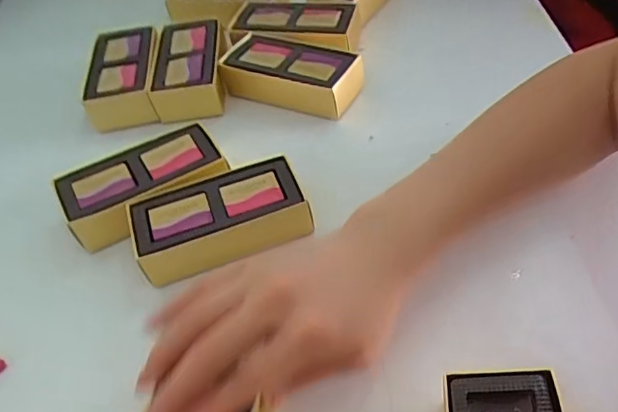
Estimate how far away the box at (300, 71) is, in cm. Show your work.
Edges: (219, 62), (361, 90)
Real size: about 12.8 cm
Size in pixels = sqrt((361 - 219)^2 + (90 - 62)^2) = 145 px
Focal length: about 530 px
Depth = focal length * real size / size in pixels = 530 * 12.8 / 145 = 46.8 cm
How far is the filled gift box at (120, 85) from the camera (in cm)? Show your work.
Edges: (120, 30), (120, 130)
Real size: about 9.0 cm
Size in pixels = 130 - 30 = 100 px
Depth = focal length * real size / size in pixels = 530 * 9.0 / 100 = 47.7 cm
